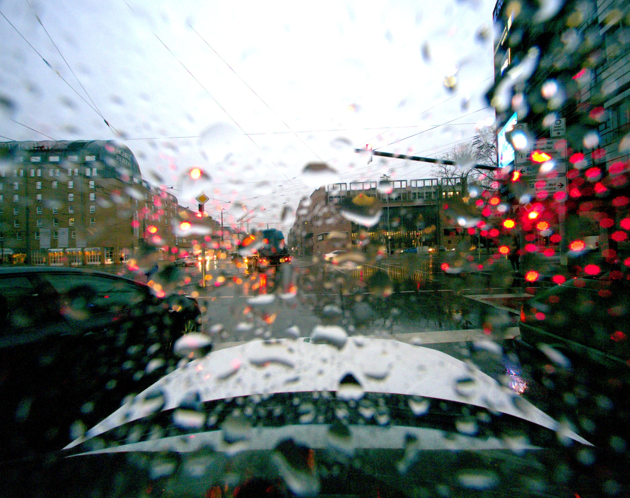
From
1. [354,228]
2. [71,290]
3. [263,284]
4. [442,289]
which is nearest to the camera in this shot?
[71,290]

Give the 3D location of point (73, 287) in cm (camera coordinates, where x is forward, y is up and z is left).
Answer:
(210, -35, 220)

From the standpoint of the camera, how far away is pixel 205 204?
34.8 ft

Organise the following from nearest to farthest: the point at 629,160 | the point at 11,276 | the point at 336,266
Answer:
the point at 11,276
the point at 629,160
the point at 336,266

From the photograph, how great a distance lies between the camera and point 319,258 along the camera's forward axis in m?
29.6

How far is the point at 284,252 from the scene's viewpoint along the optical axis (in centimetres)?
1930

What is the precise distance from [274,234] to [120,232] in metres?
55.0

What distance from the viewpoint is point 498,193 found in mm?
12784

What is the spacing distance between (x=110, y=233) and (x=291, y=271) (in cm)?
5610

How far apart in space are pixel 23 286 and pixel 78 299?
34 cm

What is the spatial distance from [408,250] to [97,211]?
68.1m

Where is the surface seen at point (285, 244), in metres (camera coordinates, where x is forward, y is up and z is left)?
(19.53, 0.21, 2.81)

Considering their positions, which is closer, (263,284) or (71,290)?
(71,290)

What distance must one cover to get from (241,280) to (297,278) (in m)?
7.37

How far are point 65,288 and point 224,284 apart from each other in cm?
921

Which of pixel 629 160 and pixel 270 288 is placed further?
pixel 270 288

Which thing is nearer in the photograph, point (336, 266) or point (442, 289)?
point (442, 289)

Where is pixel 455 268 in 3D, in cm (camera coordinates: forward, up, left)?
(1733, -153, -1003)

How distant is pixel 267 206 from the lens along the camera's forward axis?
18.7m

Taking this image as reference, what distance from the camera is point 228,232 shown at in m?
11.1

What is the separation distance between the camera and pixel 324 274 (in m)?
29.5

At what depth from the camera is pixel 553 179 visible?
11759mm

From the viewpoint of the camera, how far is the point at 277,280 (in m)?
19.0
